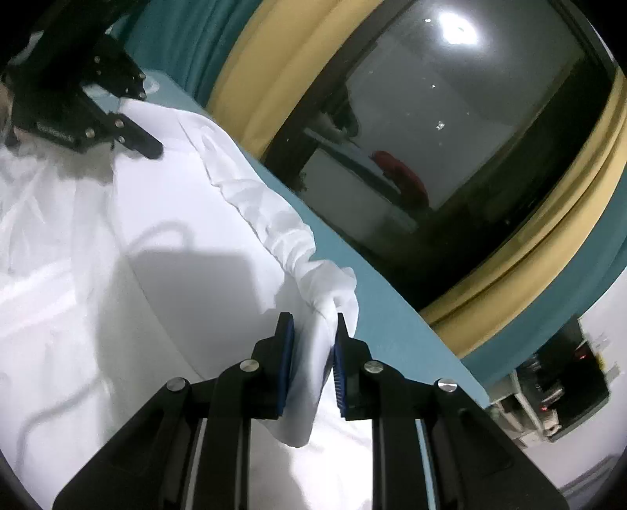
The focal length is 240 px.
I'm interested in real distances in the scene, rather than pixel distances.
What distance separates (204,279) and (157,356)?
0.057 meters

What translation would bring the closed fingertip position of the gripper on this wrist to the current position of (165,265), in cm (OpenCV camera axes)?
(-9.3, -3.3, 0.1)

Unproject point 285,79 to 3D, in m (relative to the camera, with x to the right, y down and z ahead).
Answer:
(-0.051, -0.347, 0.365)

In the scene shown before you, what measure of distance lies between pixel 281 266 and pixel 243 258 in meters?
0.026

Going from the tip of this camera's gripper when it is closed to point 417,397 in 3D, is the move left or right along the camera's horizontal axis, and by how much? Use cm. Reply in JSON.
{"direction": "right", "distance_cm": 3.2}

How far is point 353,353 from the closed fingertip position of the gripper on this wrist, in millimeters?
50

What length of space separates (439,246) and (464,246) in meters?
0.115

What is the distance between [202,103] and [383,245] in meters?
0.882

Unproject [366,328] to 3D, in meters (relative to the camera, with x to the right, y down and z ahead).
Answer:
(0.060, 0.077, 0.255)

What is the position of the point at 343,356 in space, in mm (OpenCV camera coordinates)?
(11, 35, 80)

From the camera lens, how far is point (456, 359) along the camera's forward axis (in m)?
0.316

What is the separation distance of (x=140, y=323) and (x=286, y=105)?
44.1 centimetres

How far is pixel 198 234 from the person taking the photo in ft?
0.498

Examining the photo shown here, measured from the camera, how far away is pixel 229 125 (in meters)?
0.483

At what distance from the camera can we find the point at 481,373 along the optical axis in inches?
23.59

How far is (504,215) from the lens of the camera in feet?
2.136

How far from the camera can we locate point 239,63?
1.323 feet

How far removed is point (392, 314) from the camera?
0.302 metres

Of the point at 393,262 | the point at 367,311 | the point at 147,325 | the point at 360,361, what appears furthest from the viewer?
the point at 393,262

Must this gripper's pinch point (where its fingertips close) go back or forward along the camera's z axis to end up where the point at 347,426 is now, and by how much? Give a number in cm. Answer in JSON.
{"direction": "forward", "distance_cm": 2.4}

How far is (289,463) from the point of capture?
0.115 m

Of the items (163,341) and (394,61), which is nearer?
(163,341)

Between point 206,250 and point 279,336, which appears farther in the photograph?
point 206,250

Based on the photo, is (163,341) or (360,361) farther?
(163,341)

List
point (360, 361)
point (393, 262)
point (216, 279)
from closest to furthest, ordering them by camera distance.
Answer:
point (360, 361) < point (216, 279) < point (393, 262)

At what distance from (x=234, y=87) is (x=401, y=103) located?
1.829 ft

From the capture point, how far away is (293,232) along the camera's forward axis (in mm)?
164
